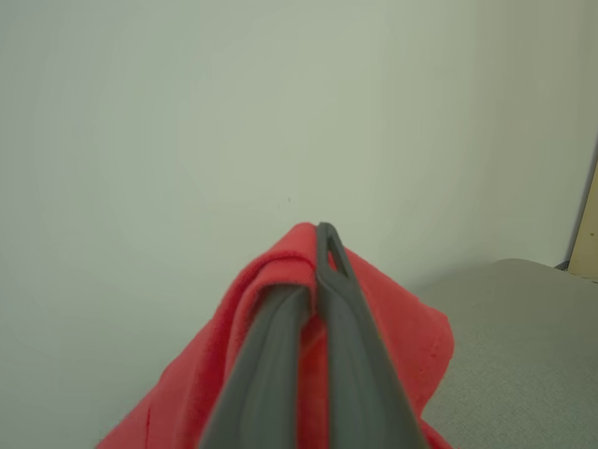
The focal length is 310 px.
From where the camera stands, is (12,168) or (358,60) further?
(358,60)

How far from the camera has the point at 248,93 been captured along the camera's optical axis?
43.4 cm

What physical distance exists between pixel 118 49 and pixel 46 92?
0.305 ft

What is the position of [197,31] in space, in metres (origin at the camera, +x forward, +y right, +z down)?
(0.378, -0.125, -0.239)

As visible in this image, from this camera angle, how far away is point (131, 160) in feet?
1.316

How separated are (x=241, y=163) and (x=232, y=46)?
15.4cm

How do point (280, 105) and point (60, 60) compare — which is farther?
point (280, 105)

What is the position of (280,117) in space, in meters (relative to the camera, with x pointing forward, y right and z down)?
(0.463, -0.028, -0.160)

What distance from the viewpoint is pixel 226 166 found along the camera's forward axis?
0.455 m

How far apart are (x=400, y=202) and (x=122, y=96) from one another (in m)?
0.492

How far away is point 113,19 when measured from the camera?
33.8 centimetres

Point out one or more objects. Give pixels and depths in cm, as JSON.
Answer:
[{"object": "wall", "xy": [149, 125], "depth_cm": 39.6}]

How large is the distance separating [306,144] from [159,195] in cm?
23.4

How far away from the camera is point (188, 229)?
0.460m

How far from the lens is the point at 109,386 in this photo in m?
0.463

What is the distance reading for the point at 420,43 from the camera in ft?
1.678

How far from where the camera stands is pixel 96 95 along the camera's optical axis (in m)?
0.360

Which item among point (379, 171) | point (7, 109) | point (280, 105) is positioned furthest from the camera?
point (379, 171)
